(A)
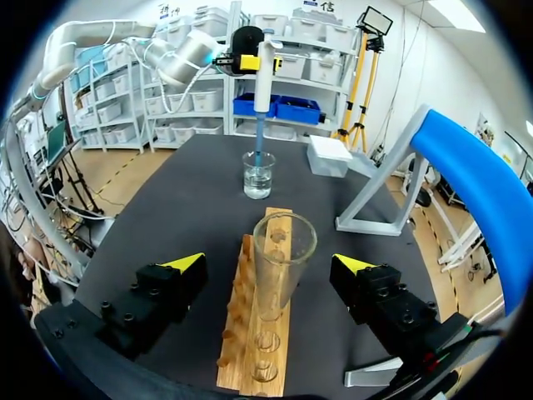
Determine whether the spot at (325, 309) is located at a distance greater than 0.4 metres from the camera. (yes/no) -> No.
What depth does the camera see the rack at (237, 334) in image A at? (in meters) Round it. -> 0.16 metres.
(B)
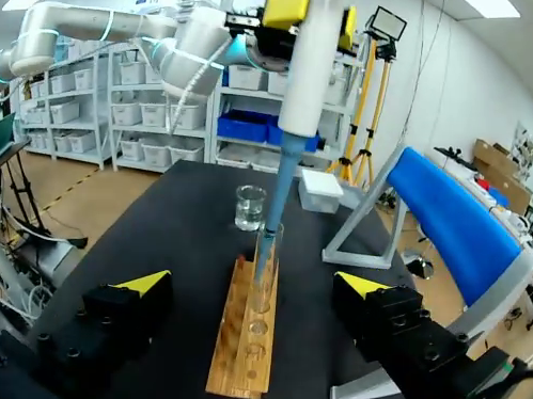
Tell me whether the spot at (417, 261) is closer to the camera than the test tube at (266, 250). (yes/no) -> No.
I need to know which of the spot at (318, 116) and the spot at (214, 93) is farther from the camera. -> The spot at (214, 93).
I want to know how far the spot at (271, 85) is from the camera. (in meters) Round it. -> 1.57 metres.
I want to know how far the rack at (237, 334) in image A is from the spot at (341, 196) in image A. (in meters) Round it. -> 0.36 metres.
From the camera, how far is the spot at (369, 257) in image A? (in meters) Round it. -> 0.27 metres.
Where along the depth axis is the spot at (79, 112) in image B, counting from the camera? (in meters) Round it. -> 2.23 metres.
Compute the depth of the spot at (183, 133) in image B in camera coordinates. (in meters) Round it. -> 1.89 metres.
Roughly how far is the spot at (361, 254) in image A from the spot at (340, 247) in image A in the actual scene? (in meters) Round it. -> 0.05 metres.
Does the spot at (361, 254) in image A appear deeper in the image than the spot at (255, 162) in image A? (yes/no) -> No.
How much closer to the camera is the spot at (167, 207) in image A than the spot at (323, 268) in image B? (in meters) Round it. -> 0.10 metres.
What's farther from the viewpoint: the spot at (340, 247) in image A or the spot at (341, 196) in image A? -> The spot at (341, 196) in image A.
